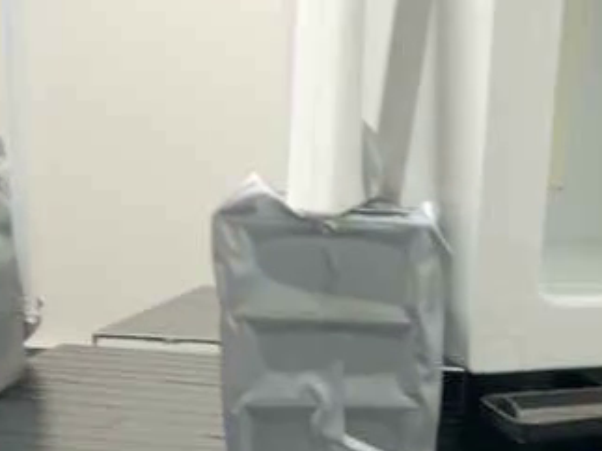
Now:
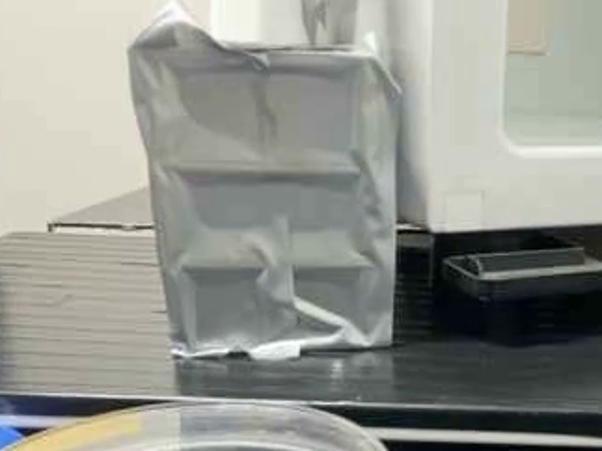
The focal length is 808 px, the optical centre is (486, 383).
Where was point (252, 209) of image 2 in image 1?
[311, 354]
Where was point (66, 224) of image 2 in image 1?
[111, 336]
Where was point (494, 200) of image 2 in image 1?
[529, 344]
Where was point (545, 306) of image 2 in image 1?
[572, 440]
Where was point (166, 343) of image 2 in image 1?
out of view
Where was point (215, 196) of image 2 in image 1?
[278, 342]
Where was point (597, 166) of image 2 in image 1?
out of view
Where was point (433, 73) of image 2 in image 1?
[479, 233]
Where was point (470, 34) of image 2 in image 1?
[514, 200]
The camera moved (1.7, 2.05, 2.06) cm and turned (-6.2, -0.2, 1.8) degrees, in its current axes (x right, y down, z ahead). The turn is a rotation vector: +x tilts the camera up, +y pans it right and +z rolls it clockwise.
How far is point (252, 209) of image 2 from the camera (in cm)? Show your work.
Match in image 1: (311, 354)
Lens distortion: small
Without the rotation = (311, 354) rotated by (6.2, 0.2, -1.8) degrees = (310, 271)
Parallax in y = 271 - 209 = 62 px
Pixels from centre = 271 - 383 = -112 px
Depth = (focal length * move down - pixels from centre * move ahead) / parallax = (808 * 2.05 - (-112) * 2.06) / 62 = (1656.4 - (-230.72)) / 62 = 1887.12 / 62 = 30.4 cm
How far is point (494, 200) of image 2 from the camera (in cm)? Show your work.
Match in image 1: (529, 344)
Lens distortion: small
Without the rotation = (529, 344) rotated by (6.2, 0.2, -1.8) degrees = (530, 254)
Parallax in y = 254 - 200 = 54 px
Pixels from centre = 254 - 383 = -129 px
Depth = (focal length * move down - pixels from centre * move ahead) / parallax = (808 * 2.05 - (-129) * 2.06) / 54 = (1656.4 - (-265.74)) / 54 = 1922.14 / 54 = 35.6 cm
